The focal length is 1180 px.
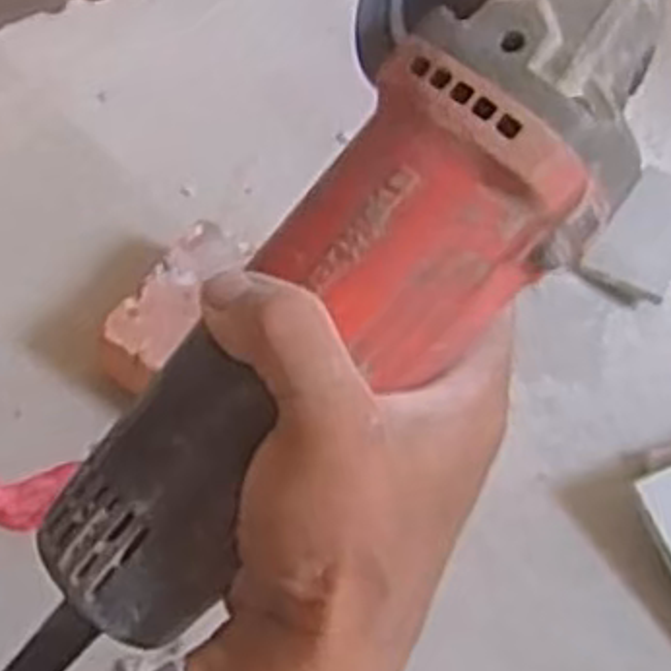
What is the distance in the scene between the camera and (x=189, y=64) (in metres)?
0.766

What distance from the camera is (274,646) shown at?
12.40 inches

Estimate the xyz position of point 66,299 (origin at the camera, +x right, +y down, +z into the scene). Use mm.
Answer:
(-156, -20, 676)

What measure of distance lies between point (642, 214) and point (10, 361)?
15.24 inches

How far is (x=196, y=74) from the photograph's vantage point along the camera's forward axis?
76.6cm

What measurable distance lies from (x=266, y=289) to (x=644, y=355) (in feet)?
1.454

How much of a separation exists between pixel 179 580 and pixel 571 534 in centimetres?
36.9

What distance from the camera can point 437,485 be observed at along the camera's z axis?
0.328 m

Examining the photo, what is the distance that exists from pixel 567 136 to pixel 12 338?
0.428 m

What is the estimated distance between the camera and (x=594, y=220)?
337 mm

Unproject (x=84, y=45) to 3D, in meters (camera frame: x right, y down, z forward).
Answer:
(-0.164, -0.189, 0.747)

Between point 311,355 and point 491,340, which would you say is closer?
point 311,355

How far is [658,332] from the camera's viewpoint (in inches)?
28.46

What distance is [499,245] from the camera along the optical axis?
0.326 metres

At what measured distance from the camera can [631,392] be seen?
2.307 ft

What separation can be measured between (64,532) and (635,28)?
216 millimetres

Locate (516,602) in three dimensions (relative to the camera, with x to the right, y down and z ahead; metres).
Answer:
(0.090, 0.134, 0.648)

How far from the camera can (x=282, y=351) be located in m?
0.309
